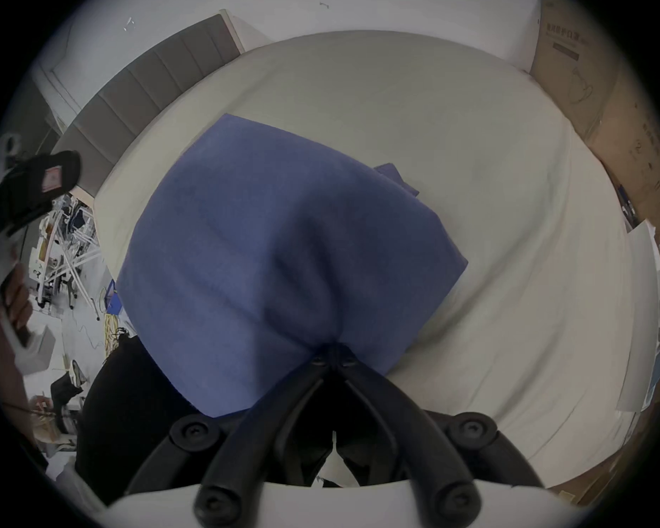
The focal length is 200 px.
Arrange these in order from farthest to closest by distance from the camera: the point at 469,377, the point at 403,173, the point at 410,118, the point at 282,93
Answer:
the point at 282,93
the point at 410,118
the point at 403,173
the point at 469,377

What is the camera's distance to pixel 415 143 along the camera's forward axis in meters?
0.142

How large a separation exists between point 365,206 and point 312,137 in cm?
11.1

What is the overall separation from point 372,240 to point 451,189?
0.081m

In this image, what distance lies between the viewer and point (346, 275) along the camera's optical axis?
0.104 m

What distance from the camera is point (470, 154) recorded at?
0.429 ft

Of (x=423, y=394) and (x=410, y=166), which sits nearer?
(x=423, y=394)

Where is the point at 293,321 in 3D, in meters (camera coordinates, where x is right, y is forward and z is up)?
(-0.020, 0.104, -0.031)

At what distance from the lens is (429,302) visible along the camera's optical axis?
102mm

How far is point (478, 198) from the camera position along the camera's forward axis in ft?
0.383

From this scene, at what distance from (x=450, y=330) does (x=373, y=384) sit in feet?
0.220

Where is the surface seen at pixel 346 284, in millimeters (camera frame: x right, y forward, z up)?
(9, 104, -11)

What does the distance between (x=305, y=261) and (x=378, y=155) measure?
106 millimetres

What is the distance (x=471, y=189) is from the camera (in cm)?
12.0

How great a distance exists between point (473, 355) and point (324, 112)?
0.834 ft

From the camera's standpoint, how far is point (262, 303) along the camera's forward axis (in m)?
0.105

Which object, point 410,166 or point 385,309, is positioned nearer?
point 385,309

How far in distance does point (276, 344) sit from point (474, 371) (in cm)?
12.2

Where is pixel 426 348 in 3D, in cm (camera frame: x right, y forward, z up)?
(5.8, 10.5, -5.1)

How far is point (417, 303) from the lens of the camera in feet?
0.332

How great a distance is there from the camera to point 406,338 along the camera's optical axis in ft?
0.337

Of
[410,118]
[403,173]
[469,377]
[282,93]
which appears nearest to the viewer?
[469,377]

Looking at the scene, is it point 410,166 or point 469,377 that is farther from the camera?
point 410,166
